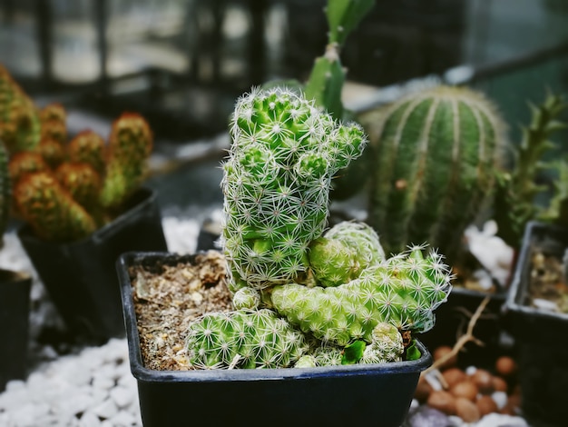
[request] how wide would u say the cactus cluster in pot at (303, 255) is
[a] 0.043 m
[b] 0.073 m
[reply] b
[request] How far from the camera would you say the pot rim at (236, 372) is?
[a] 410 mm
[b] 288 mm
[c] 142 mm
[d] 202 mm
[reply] b
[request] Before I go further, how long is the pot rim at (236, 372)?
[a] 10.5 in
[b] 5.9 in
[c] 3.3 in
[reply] c
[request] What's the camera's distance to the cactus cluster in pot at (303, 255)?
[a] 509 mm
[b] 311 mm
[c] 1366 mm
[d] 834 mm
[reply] b
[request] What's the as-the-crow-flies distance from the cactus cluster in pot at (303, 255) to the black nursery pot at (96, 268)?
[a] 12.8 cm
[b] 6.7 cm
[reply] a
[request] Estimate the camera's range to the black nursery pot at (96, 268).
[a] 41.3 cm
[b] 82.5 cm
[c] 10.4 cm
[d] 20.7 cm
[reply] a
